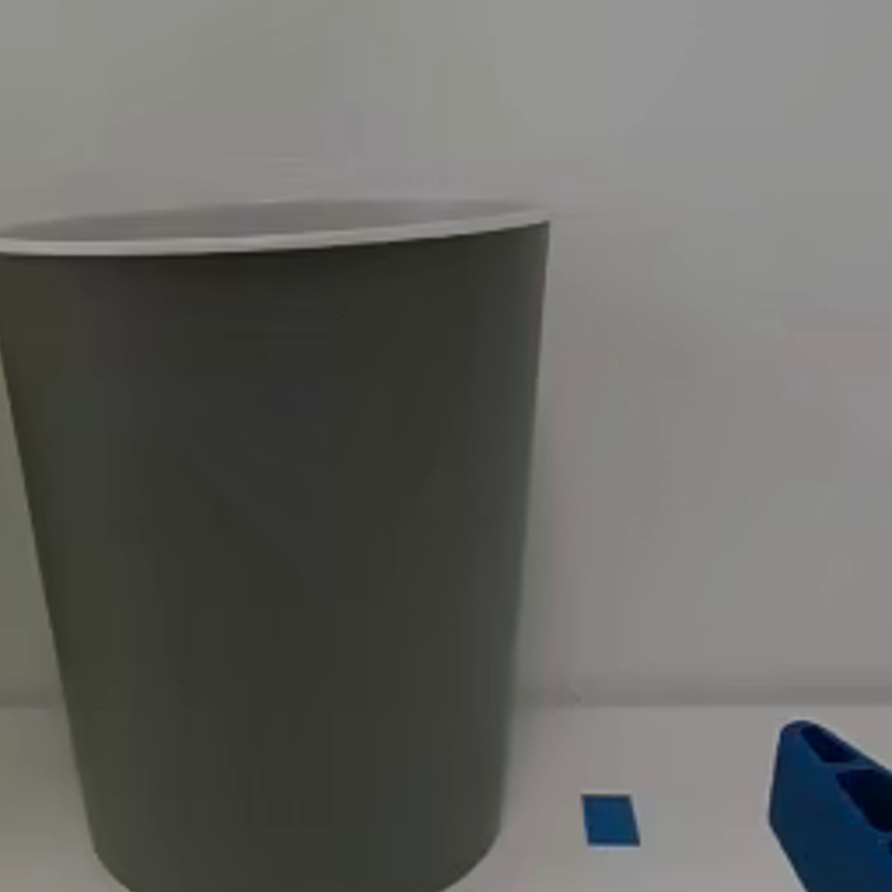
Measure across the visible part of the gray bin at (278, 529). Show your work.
Actual size: about 16.4 cm
Opposite edges: (40, 563), (519, 563)
Apparent size = 519 - 40 = 479 px
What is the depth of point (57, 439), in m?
0.44
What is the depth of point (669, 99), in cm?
56.1
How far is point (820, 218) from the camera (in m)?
0.57
